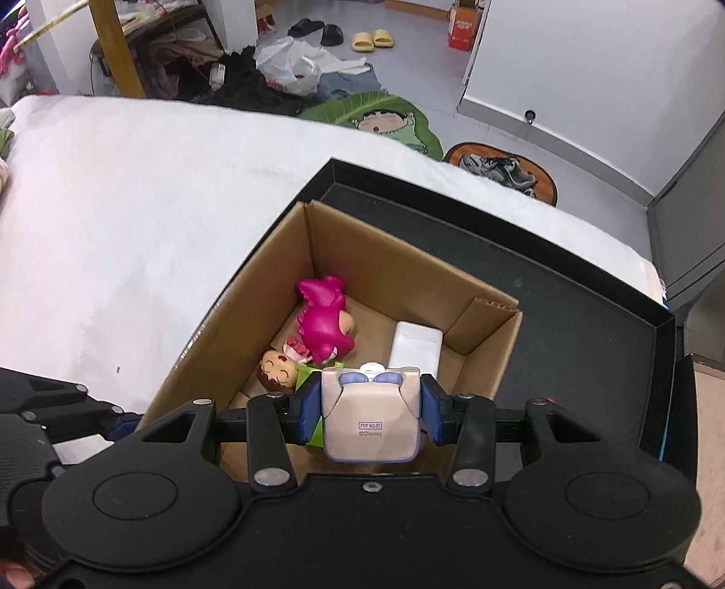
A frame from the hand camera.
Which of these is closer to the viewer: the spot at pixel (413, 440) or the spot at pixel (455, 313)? spot at pixel (413, 440)
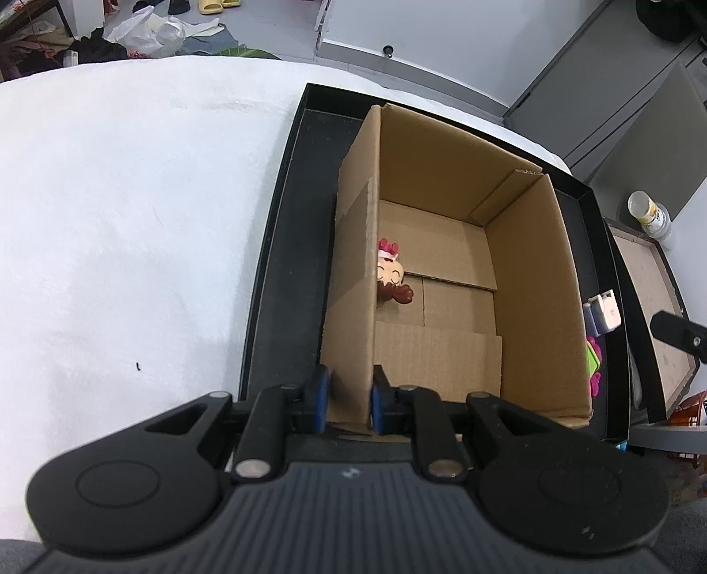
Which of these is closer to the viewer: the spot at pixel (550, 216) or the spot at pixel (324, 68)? spot at pixel (550, 216)
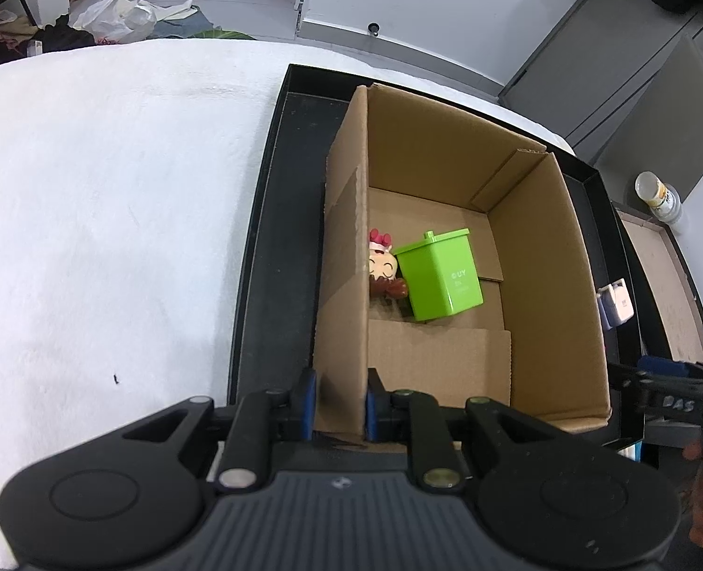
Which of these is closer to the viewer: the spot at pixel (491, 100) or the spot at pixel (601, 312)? spot at pixel (601, 312)
